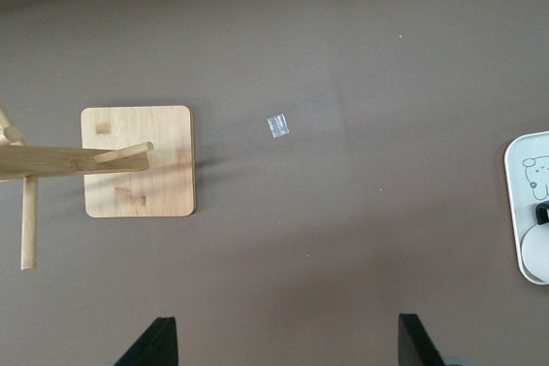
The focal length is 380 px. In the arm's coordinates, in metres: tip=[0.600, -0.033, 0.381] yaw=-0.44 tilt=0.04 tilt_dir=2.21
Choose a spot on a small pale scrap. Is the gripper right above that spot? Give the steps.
Small pale scrap: pixel (278, 126)
Where the gripper would land: (315, 205)
Error right in the picture ≈ -0.050 m
Error up in the picture ≈ 0.115 m
Picture right, in the arm's axes = (cos(yaw), sin(yaw)) = (cos(-0.44), sin(-0.44)) = (0.905, -0.426)
Picture up, in the arm's axes = (-sin(yaw), cos(yaw)) = (0.426, 0.905)
Move = error right × picture right + error up × picture up = -0.050 × (0.905, -0.426) + 0.115 × (0.426, 0.905) = (0.004, 0.125) m
Goal = tip + move = (0.600, -0.033) + (0.004, 0.125) = (0.604, 0.092) m
Distance to move = √(0.004² + 0.125²) = 0.125 m
Lined up (within 0.02 m)? 0.125 ≥ 0.02, so no
